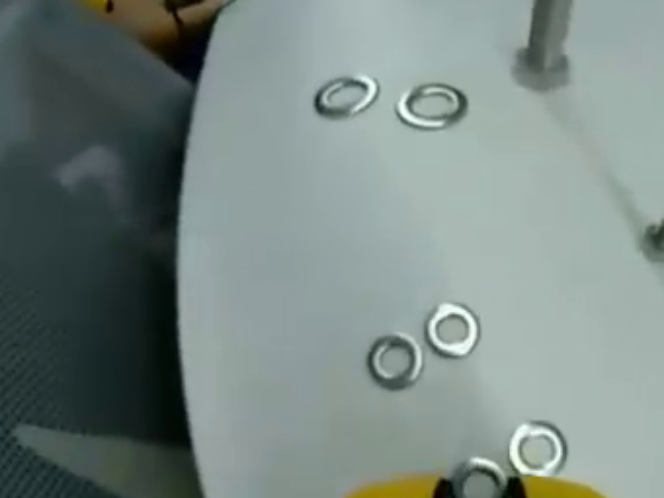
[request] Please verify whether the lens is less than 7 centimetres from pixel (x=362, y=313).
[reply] no
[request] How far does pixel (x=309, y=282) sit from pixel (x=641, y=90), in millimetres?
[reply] Looks like 208 millimetres.
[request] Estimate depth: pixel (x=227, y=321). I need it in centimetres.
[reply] It's roughly 16.8 centimetres from the lens.
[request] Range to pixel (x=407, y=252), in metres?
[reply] I'd estimate 0.159 metres.
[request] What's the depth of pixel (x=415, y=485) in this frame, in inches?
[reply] Around 3.5 inches.
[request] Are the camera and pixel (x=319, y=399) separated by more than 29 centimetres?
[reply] no
